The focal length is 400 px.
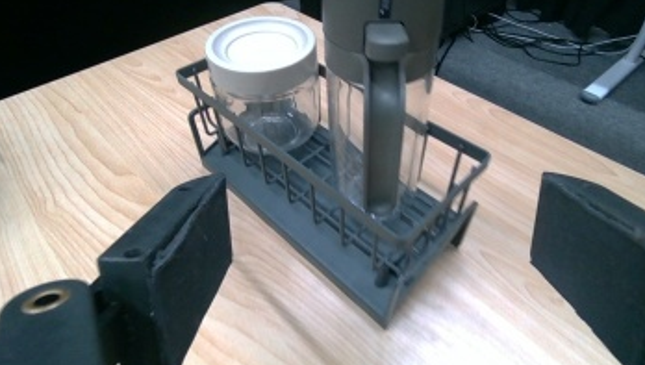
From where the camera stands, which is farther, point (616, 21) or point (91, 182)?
point (616, 21)

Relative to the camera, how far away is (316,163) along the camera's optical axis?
0.338m

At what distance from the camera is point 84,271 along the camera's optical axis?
0.317 m

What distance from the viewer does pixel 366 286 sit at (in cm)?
28.2

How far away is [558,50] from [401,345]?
1.868 metres

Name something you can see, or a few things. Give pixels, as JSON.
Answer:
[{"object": "wire rack", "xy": [340, 251]}]

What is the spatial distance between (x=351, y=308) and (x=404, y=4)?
20.6cm

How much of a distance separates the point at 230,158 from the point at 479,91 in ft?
4.516

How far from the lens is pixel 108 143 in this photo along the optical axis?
0.419m

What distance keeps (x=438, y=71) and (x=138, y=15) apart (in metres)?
1.132

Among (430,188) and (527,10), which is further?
(527,10)

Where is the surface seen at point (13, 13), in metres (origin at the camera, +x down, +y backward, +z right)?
(-0.463, -1.122, -0.844)

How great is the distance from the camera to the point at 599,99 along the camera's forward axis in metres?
1.425

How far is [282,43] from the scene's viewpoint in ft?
0.965

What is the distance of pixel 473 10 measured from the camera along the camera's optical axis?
5.717ft

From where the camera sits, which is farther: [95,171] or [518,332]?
[95,171]

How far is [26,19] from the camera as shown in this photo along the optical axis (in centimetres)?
114.9

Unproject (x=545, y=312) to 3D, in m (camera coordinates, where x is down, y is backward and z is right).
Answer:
(0.092, -0.279, 0.158)
